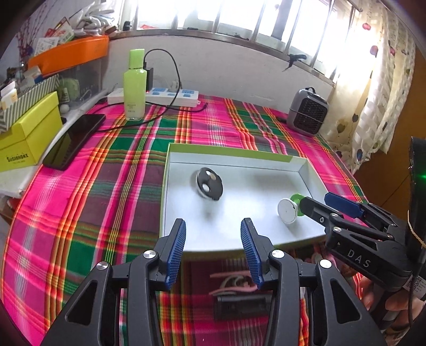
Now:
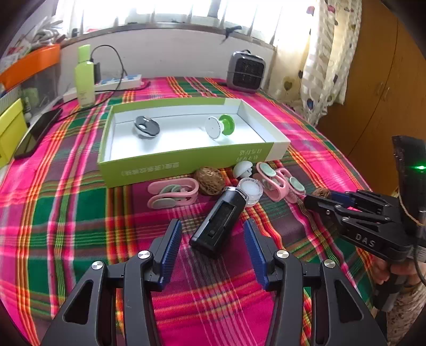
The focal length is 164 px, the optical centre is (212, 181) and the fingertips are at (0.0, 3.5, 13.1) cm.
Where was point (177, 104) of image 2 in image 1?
[242, 155]
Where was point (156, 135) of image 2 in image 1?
[219, 198]
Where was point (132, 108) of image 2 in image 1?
[192, 151]
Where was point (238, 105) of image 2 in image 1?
[302, 164]
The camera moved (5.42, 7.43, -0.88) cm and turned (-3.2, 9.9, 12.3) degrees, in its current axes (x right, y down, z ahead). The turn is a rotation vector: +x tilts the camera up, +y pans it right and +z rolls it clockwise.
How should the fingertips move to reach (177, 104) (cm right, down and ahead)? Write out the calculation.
Same point in image 1: (242, 155)
Lens distortion: too large to triangulate
Depth ≈ 25.3 cm
Right of the camera ≈ -6.1 cm
Down from the camera ≈ -13.0 cm
From the fingertips = (right, down, depth) - fingertips = (-6.1, -13.0, 25.3) - (0.0, 3.5, 13.1) = (-6.1, -16.5, 12.2) cm
Between the fingers? no
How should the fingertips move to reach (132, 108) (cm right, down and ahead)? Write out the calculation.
Same point in image 1: (192, 151)
Lens distortion: too large to triangulate
Depth ≈ 22.4 cm
Right of the camera ≈ -12.9 cm
Down from the camera ≈ -11.7 cm
From the fingertips = (right, down, depth) - fingertips = (-12.9, -11.7, 22.4) - (0.0, 3.5, 13.1) = (-12.9, -15.2, 9.3) cm
Between the fingers? no
